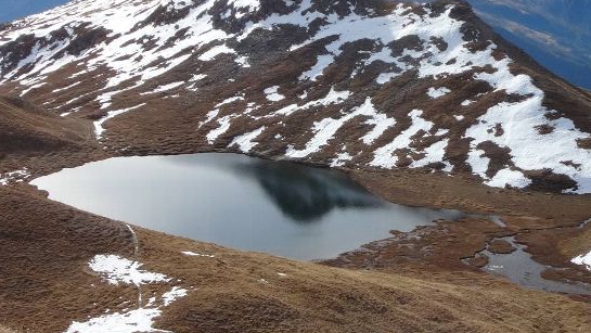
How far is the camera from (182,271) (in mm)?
42171

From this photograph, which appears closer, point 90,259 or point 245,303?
point 245,303

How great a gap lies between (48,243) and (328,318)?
876 inches

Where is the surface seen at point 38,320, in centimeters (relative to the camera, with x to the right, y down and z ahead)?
(-1470, 902, 3602)

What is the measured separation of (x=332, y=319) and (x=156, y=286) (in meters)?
11.8

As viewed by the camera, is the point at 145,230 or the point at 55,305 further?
the point at 145,230

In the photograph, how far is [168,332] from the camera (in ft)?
109

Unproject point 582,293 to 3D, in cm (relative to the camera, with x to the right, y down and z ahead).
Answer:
(3008, 1329, 5900)

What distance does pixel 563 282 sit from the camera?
62.2 m

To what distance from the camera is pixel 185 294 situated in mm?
38055

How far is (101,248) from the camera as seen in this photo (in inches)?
1813

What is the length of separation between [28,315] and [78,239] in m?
10.7

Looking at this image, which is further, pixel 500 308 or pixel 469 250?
pixel 469 250

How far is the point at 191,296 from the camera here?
37597 mm

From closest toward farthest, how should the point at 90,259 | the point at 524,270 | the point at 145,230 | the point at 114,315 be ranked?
the point at 114,315 → the point at 90,259 → the point at 145,230 → the point at 524,270

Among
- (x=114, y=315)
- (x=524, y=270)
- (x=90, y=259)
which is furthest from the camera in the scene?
(x=524, y=270)

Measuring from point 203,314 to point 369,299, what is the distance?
11.6 metres

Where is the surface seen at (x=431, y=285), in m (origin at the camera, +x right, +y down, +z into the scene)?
(11.95, 10.50, 50.89)

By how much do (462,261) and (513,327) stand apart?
26.7m

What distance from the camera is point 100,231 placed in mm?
48381

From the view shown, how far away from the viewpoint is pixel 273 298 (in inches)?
1497

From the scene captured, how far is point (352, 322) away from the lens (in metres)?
36.8

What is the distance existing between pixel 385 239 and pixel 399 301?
34793mm
